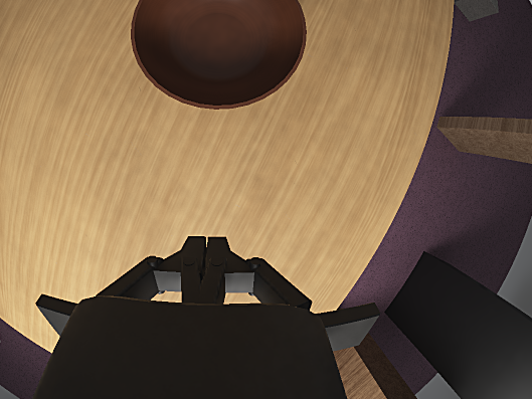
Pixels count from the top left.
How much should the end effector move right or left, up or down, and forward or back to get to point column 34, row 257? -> Along the gripper's own axes, point column 34, row 257 is offset from the fingertips by 9.6 inches to the left, 4.6 inches down and 3.5 inches forward.
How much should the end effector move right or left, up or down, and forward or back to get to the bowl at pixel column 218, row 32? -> Along the gripper's own axes, the bowl at pixel column 218, row 32 is offset from the fingertips by 0.1 inches to the right, 4.7 inches up and 5.9 inches forward.
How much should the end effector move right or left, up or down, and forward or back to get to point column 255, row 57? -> Along the gripper's own axes, point column 255, row 57 is offset from the fingertips by 1.4 inches to the right, 3.7 inches up and 5.7 inches forward.
